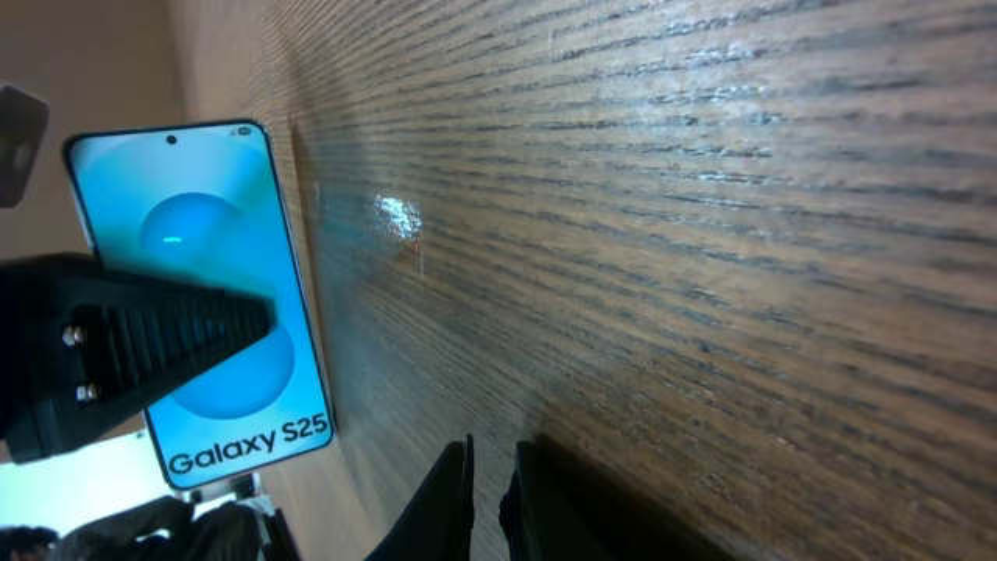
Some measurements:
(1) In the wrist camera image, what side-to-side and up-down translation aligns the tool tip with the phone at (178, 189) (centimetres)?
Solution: left 11.5 cm, up 2.5 cm
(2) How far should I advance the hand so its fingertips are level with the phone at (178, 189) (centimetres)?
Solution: ~10.6 cm
